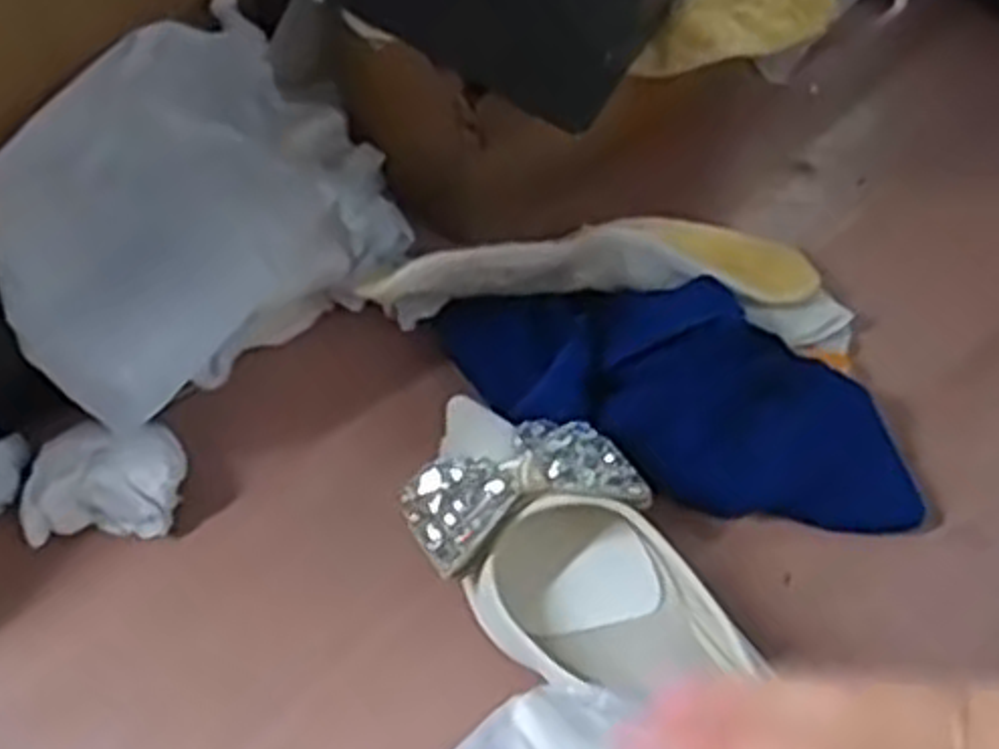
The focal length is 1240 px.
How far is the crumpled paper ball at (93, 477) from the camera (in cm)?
51.9
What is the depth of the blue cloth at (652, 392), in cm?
53.8
